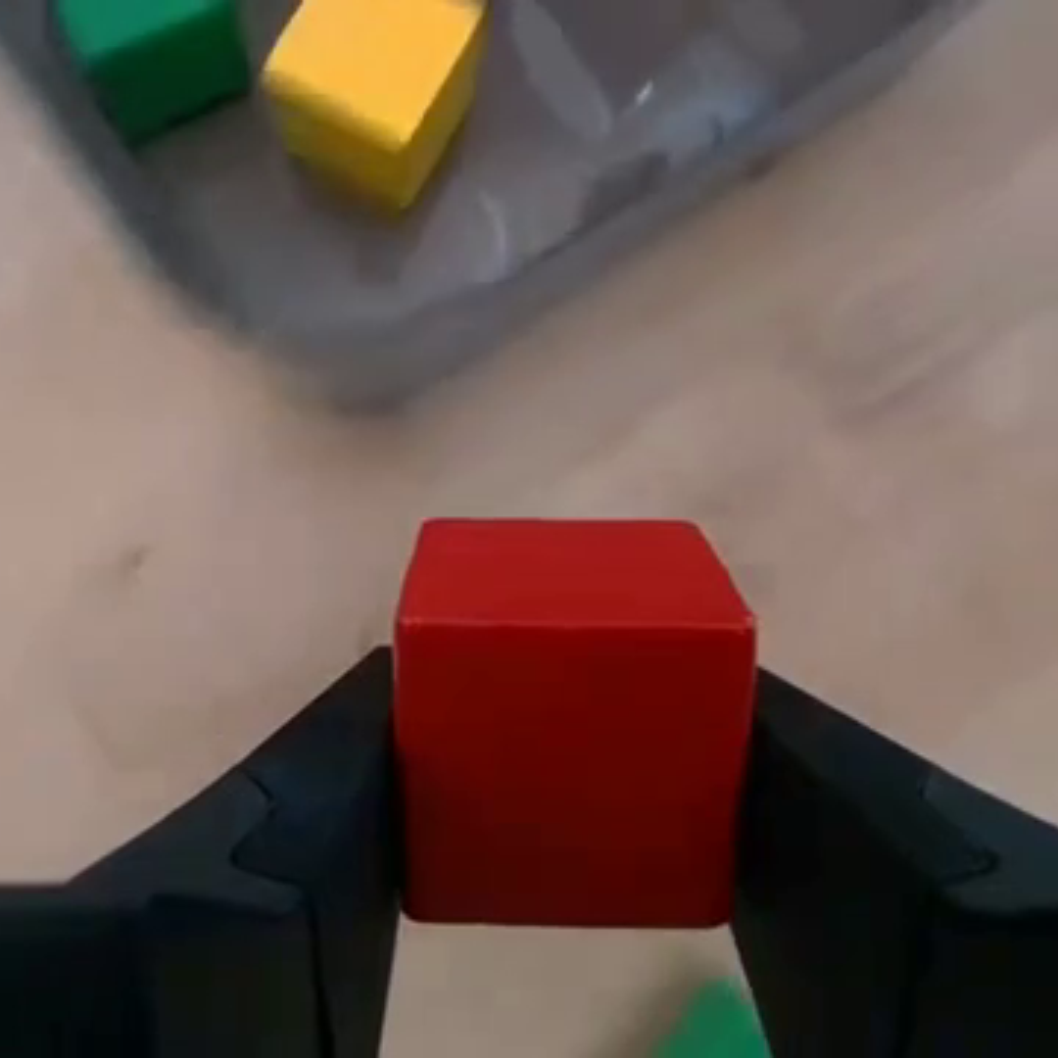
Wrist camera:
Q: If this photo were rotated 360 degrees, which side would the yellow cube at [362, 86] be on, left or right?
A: left
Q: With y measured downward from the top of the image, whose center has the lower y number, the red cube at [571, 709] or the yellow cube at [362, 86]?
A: the yellow cube
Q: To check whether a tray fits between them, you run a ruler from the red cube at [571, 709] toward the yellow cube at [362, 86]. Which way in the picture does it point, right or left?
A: left
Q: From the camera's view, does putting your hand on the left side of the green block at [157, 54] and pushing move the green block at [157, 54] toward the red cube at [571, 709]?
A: yes
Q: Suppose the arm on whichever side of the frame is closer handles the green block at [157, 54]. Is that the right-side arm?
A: no
